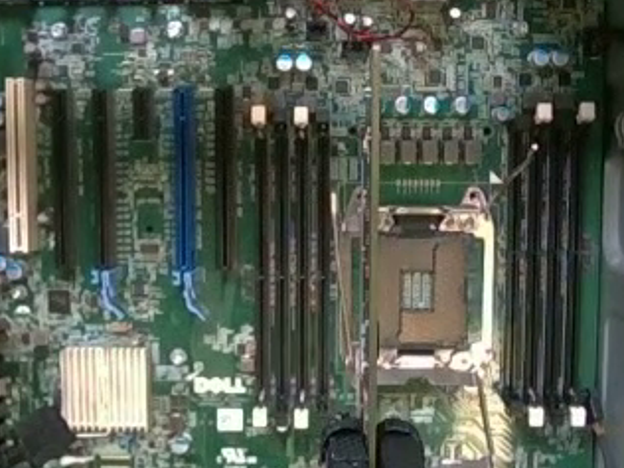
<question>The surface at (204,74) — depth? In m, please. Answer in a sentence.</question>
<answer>The distance from the camera to the surface at (204,74) is 0.387 meters.</answer>
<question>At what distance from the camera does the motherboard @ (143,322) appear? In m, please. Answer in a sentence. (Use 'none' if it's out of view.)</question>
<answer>Measured from the camera, the motherboard @ (143,322) is 0.398 meters away.</answer>
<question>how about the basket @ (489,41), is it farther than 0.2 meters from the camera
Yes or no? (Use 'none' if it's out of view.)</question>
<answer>none</answer>
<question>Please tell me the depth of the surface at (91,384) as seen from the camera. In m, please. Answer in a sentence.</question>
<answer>From the viewpoint of this photo, the surface at (91,384) is 0.394 meters away.</answer>
